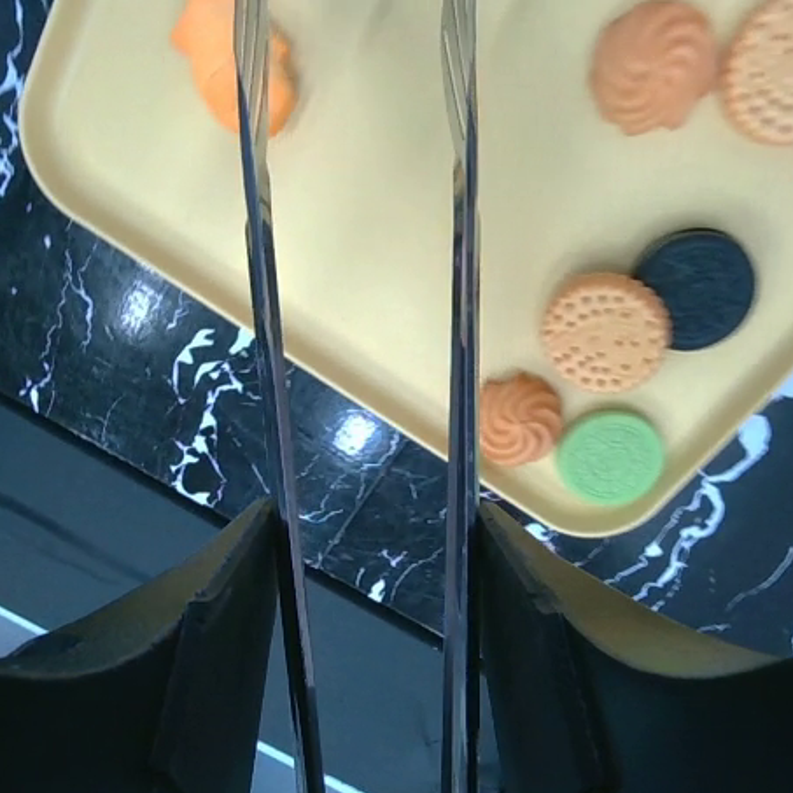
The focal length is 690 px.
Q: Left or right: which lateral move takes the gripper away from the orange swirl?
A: left
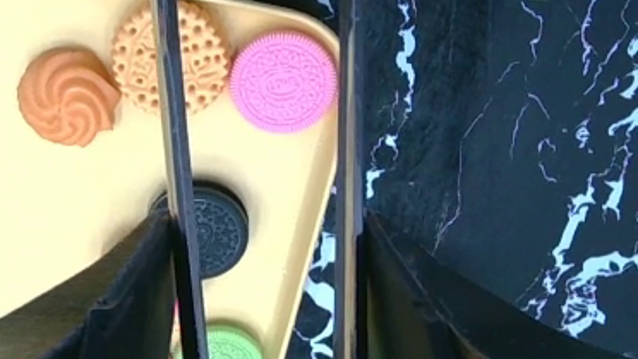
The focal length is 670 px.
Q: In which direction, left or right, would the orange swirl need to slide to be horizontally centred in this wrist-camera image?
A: right
